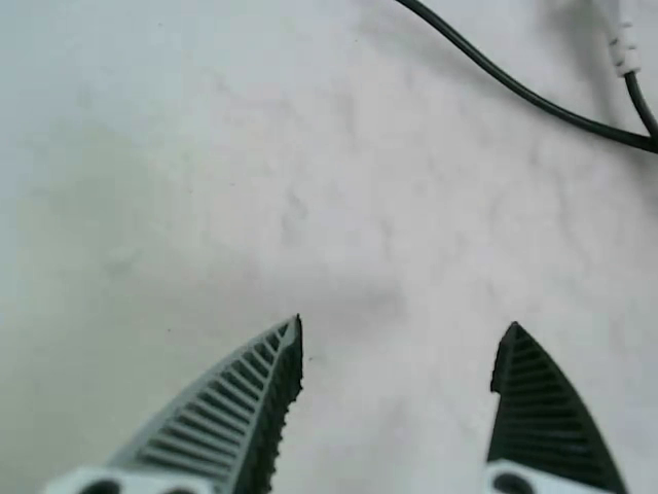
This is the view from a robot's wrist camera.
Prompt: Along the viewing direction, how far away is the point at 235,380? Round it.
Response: 10 centimetres

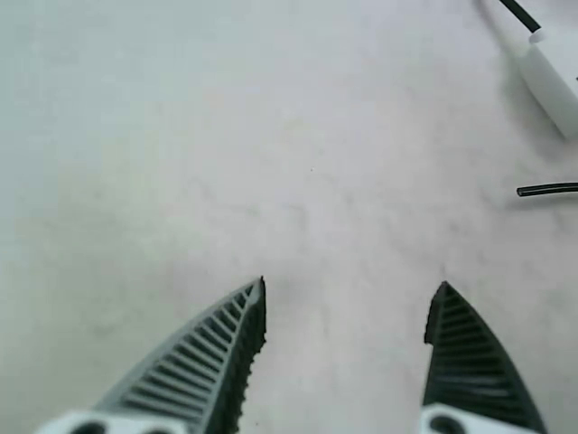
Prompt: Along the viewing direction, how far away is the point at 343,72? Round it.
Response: 23 centimetres

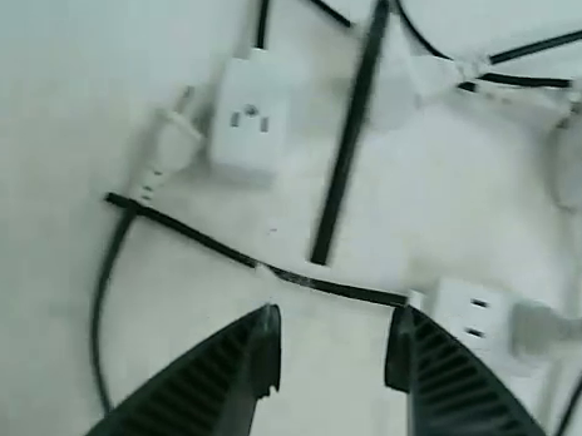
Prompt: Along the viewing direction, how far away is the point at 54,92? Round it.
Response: 24 centimetres

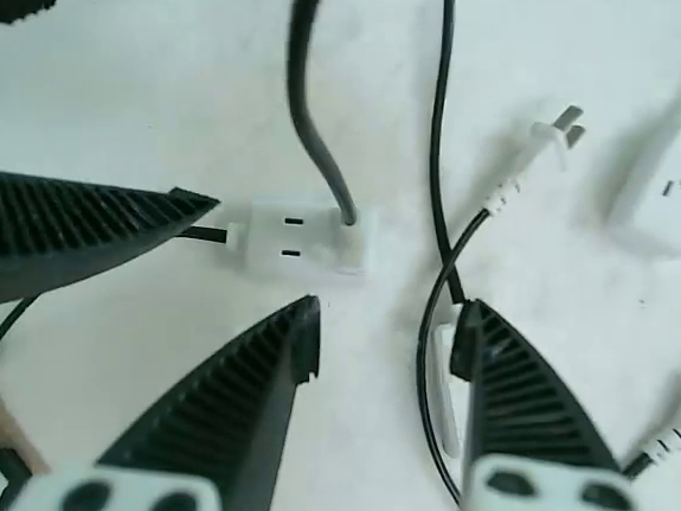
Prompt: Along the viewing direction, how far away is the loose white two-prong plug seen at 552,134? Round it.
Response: 20 centimetres

